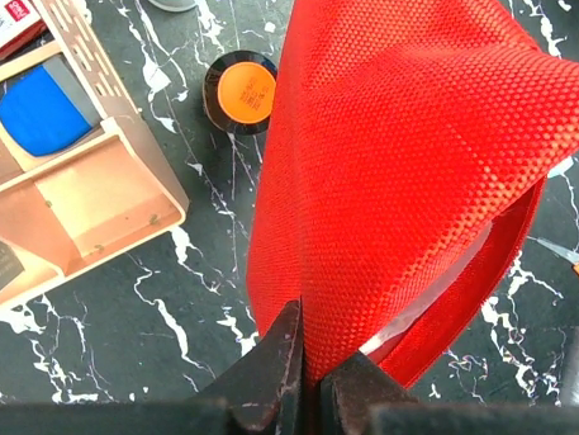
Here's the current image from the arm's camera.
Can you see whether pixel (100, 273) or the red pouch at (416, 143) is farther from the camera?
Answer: pixel (100, 273)
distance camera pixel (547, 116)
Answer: 0.075 m
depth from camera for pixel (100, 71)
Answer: 0.288 m
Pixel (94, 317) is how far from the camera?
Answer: 0.357 m
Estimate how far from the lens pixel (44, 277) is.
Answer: 0.313 m
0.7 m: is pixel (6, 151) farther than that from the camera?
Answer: no
